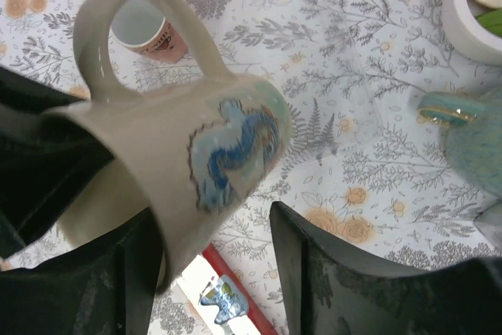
Query: Measured horizontally, which side edge of the photo is a longer distance from the teal glazed mug at x=476, y=118: left or right? Format: JSON
Result: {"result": "left"}
Query: If the orange cup at x=146, y=34 were pushed to the right in the image, would it end up nearer the photo's centre? Format: JSON
Result: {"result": "yes"}
Query: A robot computes the horizontal offset from the beige patterned mug at x=195, y=135 to the teal glazed mug at x=476, y=118 in image pixels, with x increasing rightward. Is that offset negative or positive? Format: JSON
Result: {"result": "positive"}
Query: A list sorted from nearest to farthest from the camera puts the teal glazed mug at x=476, y=118 before the beige patterned mug at x=195, y=135. Is that order correct or wrong? Format: JSON
Result: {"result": "wrong"}
Query: Seen from the camera, would moving leftward make the gripper's sideways miss of the orange cup at x=146, y=34 worse? Format: JSON
Result: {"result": "no"}
